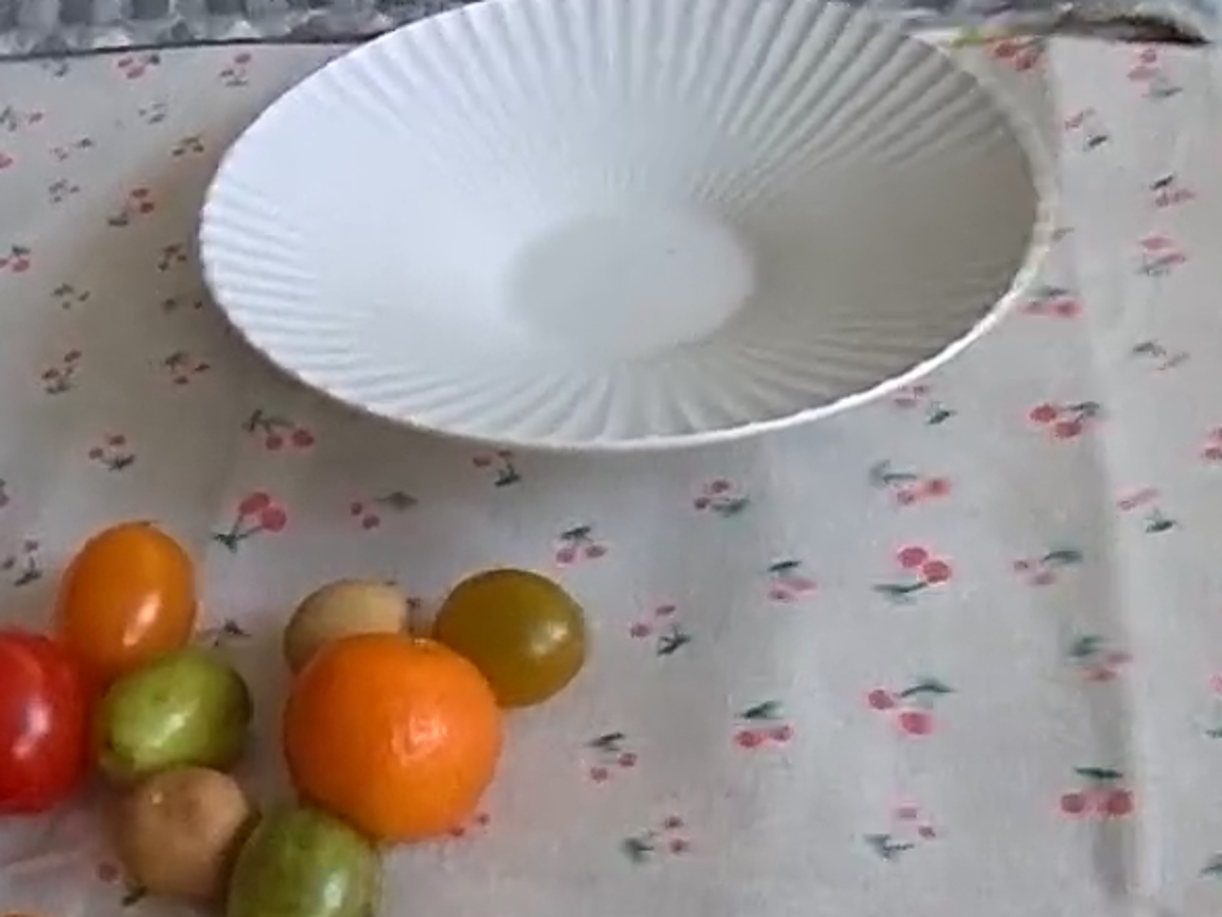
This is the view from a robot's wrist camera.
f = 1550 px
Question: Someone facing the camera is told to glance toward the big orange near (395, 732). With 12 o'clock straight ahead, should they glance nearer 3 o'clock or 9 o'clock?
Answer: 3 o'clock.

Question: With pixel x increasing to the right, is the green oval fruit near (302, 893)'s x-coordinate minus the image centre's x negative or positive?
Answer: Negative.

